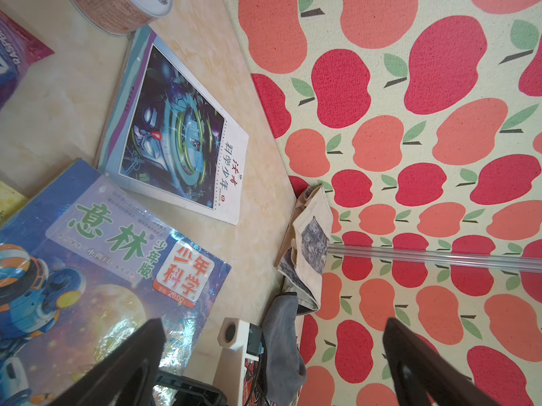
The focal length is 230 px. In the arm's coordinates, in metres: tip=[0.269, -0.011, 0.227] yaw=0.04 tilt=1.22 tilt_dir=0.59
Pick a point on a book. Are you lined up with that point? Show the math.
Book: at (172, 147)
Where the gripper would land if lowered vertically: (44, 276)
Gap right in the picture: about 0.138 m
Gap up in the picture: about 0.128 m
Picture right, in the arm's axes = (cos(yaw), sin(yaw)) = (cos(0.04), sin(0.04)) = (0.999, 0.040)
Picture up, in the arm's axes = (-sin(yaw), cos(yaw)) = (-0.040, 0.999)
Move = gap right * picture right + gap up * picture up = 0.138 * (0.999, 0.040) + 0.128 * (-0.040, 0.999) = (0.133, 0.133) m
Target = tip + move = (0.269, -0.011) + (0.133, 0.133) = (0.402, 0.122) m
Distance to move = sqrt(0.133^2 + 0.133^2) = 0.188 m
Lined up (within 0.02 m)? 0.188 >= 0.02, so no
